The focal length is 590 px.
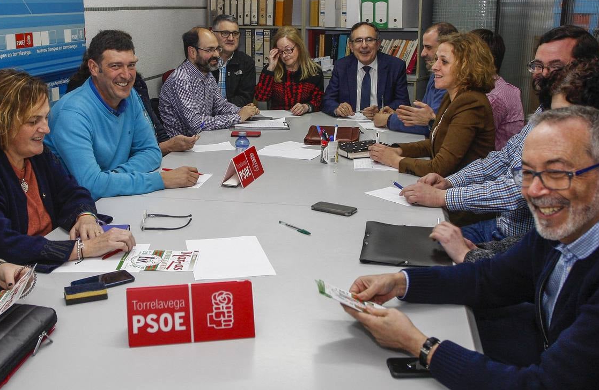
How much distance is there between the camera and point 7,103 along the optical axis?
6.18 ft

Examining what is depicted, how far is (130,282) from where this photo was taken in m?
1.61

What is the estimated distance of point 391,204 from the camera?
7.74ft

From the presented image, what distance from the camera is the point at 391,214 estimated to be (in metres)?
2.23

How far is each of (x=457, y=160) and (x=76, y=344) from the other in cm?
199

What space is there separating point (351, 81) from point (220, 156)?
1.87 metres

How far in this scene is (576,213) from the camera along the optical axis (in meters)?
1.23

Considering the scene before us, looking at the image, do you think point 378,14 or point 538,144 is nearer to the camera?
point 538,144

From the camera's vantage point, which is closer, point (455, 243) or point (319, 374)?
point (319, 374)

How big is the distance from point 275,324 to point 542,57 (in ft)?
6.30

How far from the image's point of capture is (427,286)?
1507 mm

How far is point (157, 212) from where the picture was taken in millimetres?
2218

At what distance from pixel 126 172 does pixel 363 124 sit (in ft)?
6.31

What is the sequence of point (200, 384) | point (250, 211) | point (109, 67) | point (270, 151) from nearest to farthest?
1. point (200, 384)
2. point (250, 211)
3. point (109, 67)
4. point (270, 151)

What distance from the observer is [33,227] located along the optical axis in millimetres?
2053

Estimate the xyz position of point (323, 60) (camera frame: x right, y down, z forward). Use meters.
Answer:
(0.23, -1.29, 5.67)

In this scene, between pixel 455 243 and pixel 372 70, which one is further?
pixel 372 70

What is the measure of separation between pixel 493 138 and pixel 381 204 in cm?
86

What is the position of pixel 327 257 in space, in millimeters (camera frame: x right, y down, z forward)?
(87, 191, 1807)

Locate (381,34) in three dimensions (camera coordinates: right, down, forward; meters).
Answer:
(0.79, -1.56, 5.70)

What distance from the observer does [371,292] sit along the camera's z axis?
147cm

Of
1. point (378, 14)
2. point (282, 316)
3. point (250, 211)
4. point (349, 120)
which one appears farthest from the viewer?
point (378, 14)

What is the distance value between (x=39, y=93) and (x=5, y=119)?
0.17 meters
